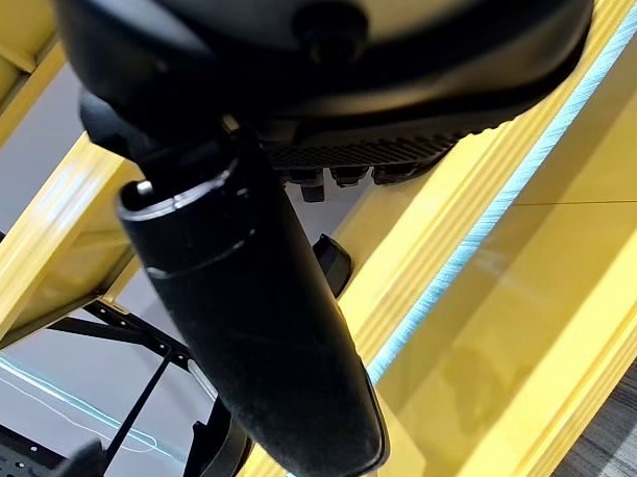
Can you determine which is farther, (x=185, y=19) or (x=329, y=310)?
(x=329, y=310)

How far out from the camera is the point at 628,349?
1.544ft

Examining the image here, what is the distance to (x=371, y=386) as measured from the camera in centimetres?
8.4

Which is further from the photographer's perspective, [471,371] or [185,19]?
[471,371]

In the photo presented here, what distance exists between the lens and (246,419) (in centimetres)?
7.0

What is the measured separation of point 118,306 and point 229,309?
2.882ft

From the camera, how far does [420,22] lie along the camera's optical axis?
45 mm

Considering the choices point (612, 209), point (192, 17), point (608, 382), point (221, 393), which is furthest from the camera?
point (612, 209)

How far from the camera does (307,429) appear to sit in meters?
0.071

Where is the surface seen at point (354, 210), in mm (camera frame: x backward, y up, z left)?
(-736, 65, -83)

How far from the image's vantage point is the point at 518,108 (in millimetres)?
62

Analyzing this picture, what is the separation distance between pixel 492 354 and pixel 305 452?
679 mm

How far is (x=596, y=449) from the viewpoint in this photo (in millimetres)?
557

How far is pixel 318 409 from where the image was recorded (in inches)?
2.73

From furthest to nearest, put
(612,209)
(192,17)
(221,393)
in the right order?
(612,209) > (221,393) > (192,17)

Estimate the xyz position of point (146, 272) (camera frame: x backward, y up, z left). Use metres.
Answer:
(-0.060, -0.006, 0.033)

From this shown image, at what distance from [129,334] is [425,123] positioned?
87.7 cm

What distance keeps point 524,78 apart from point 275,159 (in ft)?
0.161

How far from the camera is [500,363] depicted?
0.601 metres

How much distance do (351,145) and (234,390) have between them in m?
0.058

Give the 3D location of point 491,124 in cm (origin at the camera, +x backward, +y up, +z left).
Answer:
(-6.5, 2.3, -3.4)

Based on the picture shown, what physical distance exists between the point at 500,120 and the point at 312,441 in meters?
0.080

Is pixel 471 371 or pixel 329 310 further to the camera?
pixel 471 371
